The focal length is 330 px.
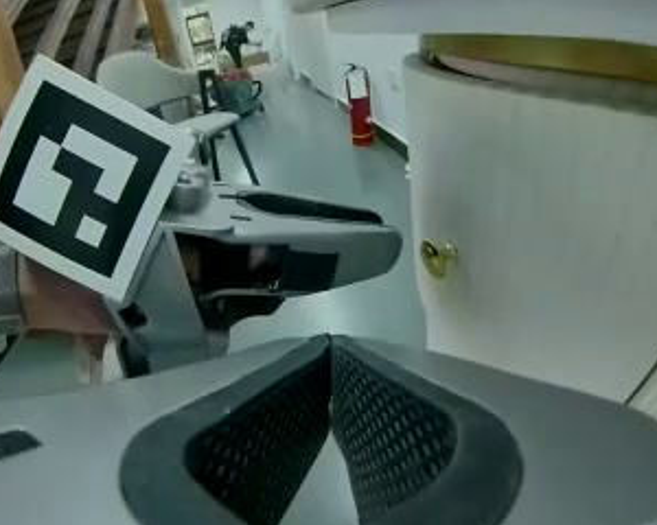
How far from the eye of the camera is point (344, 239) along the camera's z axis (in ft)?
0.524

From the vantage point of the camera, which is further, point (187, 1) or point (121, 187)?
point (187, 1)

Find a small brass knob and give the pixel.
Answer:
(439, 259)

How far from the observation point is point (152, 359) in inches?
5.86

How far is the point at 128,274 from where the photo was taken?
114 millimetres

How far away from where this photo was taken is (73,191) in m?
0.097

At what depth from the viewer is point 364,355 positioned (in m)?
0.105

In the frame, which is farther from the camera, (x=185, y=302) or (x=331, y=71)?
(x=331, y=71)

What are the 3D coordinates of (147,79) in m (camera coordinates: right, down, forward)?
(-0.791, -0.746, 1.165)

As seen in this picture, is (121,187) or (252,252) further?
(252,252)

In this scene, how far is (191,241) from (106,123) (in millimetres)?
57

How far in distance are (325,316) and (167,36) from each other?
92.74 inches

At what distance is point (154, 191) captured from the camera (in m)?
0.107

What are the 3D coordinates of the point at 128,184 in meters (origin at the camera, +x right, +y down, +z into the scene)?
(-0.070, -0.024, 0.103)

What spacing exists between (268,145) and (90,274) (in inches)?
86.44

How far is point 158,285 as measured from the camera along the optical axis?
0.128 m

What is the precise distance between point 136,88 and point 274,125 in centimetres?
141.6

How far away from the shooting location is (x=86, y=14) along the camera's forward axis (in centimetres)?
91.2
